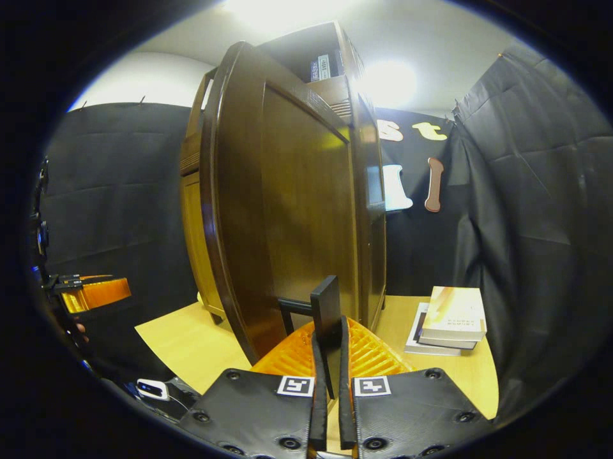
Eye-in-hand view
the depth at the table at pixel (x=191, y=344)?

The table at pixel (x=191, y=344) sits about 52.0 centimeters away.

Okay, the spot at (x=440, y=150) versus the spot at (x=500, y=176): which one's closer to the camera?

The spot at (x=500, y=176) is nearer.

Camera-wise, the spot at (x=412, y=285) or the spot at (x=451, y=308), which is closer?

The spot at (x=451, y=308) is closest.

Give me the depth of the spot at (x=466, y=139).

Around 83.3 centimeters.

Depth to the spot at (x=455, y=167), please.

I'd say 89.1 centimeters.

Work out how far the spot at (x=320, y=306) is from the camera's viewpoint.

Roughly 10.1 centimeters from the viewpoint.

